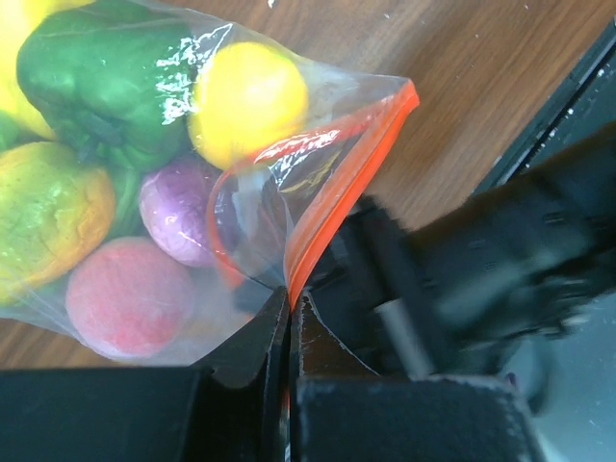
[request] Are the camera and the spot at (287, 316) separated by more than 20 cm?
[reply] no
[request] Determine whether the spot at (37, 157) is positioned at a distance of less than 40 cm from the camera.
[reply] yes
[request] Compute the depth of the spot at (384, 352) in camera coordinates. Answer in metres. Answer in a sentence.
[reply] The spot at (384, 352) has a depth from the camera of 0.141 m.
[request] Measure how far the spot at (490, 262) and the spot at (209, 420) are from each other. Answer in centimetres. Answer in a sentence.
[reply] The spot at (490, 262) and the spot at (209, 420) are 12.3 cm apart.
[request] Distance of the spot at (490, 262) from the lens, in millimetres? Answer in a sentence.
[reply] Looking through the camera, the spot at (490, 262) is about 136 mm away.
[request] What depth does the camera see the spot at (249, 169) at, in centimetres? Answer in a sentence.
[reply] Relative to the camera, the spot at (249, 169) sits at a depth of 20.4 cm.
